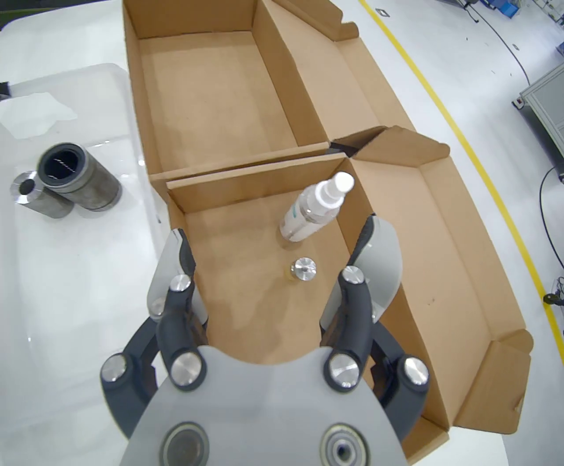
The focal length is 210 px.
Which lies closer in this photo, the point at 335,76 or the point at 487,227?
the point at 335,76

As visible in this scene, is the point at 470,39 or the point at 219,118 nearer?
the point at 219,118

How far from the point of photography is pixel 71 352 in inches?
8.41

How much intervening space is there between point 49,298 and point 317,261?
0.321 m

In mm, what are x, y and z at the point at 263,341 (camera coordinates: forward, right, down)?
(246, -12, 138)

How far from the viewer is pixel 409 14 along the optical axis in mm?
1844

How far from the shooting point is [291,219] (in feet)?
0.775

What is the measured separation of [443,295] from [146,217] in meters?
0.397

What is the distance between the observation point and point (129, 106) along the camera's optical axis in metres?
0.198

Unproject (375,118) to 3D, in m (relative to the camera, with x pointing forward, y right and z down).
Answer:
(0.402, 0.200, -0.207)

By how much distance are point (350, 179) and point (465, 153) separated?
5.923 feet

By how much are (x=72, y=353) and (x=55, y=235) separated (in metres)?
0.138

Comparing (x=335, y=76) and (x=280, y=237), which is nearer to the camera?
(x=280, y=237)

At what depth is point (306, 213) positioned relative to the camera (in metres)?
0.200

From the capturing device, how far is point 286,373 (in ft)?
0.187

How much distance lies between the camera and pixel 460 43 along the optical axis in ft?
6.320

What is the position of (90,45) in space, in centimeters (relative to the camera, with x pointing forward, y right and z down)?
(32.5, -31.0, -30.4)

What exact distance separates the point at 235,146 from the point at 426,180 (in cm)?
34.0

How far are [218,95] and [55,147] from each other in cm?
22.6

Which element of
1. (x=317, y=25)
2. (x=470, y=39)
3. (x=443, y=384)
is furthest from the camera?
(x=470, y=39)

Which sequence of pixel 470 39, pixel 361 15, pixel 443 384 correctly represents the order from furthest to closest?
pixel 470 39, pixel 361 15, pixel 443 384

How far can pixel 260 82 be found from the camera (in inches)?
13.87

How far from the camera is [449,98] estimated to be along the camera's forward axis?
1.519m
